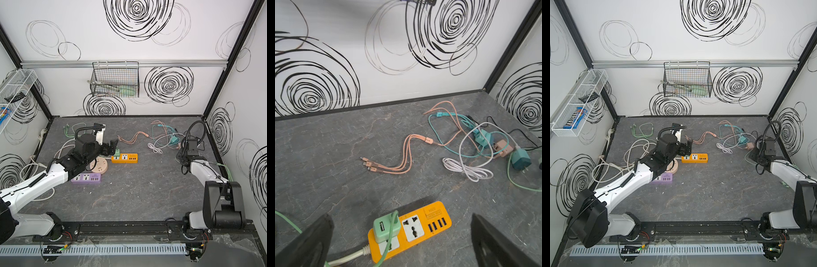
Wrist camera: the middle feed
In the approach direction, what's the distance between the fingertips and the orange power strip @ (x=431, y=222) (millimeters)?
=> 126 millimeters
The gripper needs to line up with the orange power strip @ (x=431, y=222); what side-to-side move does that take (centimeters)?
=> right by 6.2 centimeters
